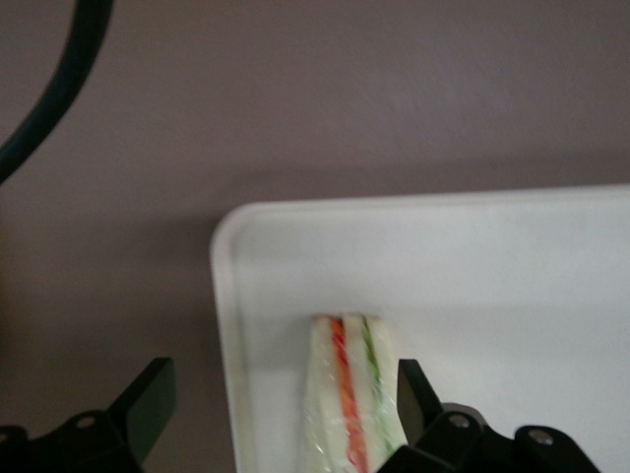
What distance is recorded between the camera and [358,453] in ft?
0.650

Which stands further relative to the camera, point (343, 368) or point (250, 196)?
point (250, 196)

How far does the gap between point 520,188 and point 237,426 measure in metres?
0.246

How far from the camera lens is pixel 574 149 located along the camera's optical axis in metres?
0.225

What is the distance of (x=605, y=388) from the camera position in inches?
9.90

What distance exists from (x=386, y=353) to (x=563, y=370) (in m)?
0.128

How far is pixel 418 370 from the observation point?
0.444 feet

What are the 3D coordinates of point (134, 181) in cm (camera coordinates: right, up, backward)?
(-12.0, 3.9, -24.9)

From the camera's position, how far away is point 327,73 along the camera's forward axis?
0.227 meters

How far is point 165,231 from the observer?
25.4 cm

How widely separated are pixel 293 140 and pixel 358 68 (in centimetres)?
5.7

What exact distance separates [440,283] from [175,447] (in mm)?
231

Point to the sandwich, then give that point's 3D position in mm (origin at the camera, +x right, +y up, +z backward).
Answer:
(351, 404), at (18, -87, -203)

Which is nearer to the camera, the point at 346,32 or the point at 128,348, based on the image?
the point at 346,32

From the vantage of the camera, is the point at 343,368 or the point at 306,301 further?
the point at 306,301

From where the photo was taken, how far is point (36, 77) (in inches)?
9.43

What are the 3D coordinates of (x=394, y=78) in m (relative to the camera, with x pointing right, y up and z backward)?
(0.045, 0.096, -0.225)

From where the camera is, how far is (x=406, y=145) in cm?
23.2
